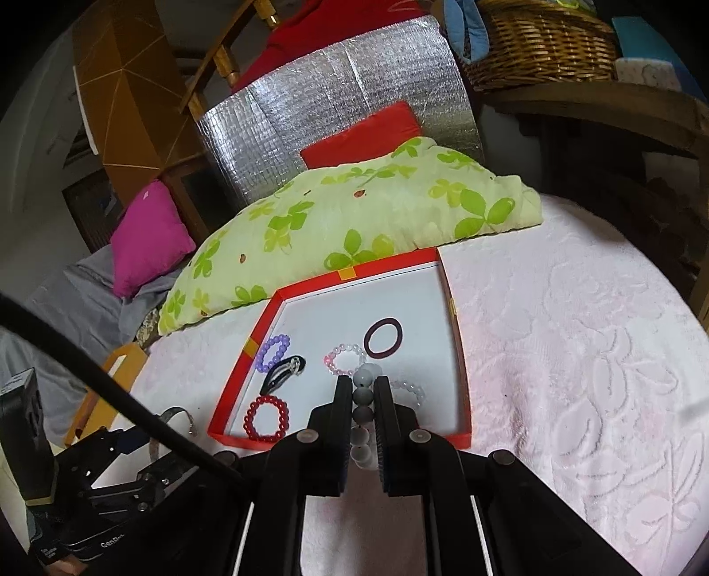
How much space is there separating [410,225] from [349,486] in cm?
36.3

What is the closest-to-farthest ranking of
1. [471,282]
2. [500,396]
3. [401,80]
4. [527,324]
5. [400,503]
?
[400,503], [500,396], [527,324], [471,282], [401,80]

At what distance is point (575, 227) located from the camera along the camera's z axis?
333 mm

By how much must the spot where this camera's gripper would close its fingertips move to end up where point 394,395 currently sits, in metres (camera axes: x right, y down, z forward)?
(0.031, 0.040, 0.113)

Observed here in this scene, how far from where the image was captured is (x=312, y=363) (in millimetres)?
314

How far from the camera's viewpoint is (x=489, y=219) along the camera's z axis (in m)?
0.37

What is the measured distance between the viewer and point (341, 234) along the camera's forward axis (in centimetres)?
43.3

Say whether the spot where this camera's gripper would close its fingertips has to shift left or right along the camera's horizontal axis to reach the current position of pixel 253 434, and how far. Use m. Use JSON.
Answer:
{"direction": "left", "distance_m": 0.114}

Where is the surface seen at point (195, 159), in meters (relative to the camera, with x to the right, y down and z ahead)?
(-0.687, -0.639, 0.856)

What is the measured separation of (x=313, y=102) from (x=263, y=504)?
104.8 cm

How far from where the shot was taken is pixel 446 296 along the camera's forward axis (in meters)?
0.32

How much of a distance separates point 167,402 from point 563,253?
2.219 feet

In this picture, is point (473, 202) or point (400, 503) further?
point (473, 202)

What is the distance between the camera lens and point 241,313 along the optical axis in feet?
1.68

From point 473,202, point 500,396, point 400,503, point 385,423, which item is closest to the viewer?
point 385,423

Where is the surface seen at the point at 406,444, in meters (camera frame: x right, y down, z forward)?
(0.014, 0.040, 0.074)

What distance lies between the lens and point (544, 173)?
728 mm

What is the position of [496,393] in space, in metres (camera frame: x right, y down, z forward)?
(0.121, 0.071, 0.212)

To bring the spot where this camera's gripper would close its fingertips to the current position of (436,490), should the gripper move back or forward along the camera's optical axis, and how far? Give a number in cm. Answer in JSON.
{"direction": "back", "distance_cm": 7.6}

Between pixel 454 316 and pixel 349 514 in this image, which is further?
pixel 454 316

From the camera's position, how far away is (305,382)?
29.5cm

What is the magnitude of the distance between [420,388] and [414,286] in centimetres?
15.7

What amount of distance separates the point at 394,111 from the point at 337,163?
0.873 feet

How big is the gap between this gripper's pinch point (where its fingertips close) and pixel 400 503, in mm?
118

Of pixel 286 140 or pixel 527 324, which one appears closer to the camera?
pixel 527 324

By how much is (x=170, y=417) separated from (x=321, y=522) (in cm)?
15.7

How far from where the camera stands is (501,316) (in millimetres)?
272
